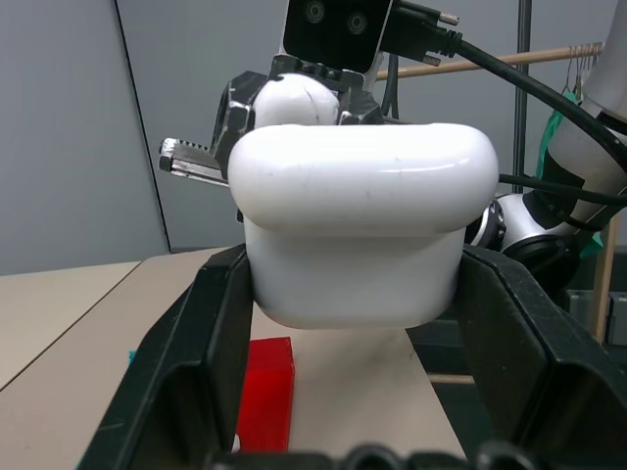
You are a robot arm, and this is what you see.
From the lens, the spot at (464, 287) is about 3.4 in away.
The range from the camera to the spot at (360, 305) is 3.5 in.
Given the spot at (603, 84) and the spot at (372, 226), the farther one from the lens is the spot at (603, 84).
Out of the spot at (324, 358) and the spot at (553, 424), closest to the camera is the spot at (553, 424).
The straight-line distance between the spot at (464, 287) and the spot at (360, 305) is 1.0 in.
The range from the camera to the spot at (326, 421) is 10.4 in.
